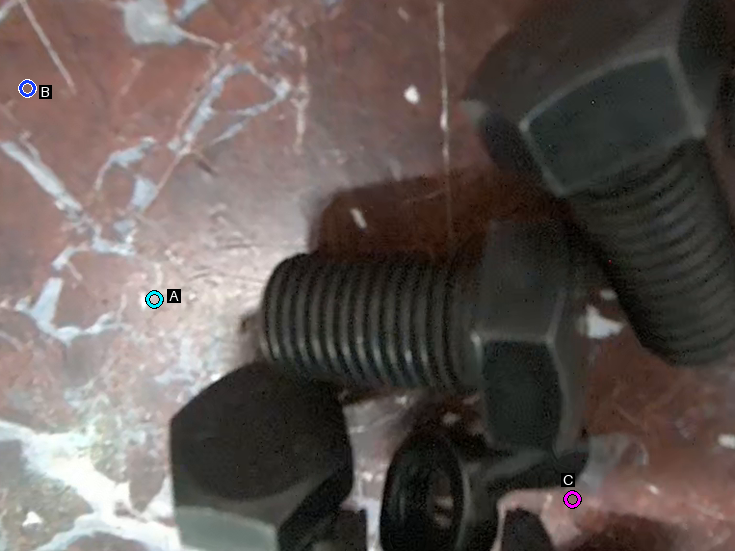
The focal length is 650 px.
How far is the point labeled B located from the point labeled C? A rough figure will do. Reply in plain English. approx 10 cm
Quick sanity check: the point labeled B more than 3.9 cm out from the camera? yep
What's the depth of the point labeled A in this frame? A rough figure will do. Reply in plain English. About 11 cm.
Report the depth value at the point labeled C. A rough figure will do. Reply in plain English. 11 cm or so.
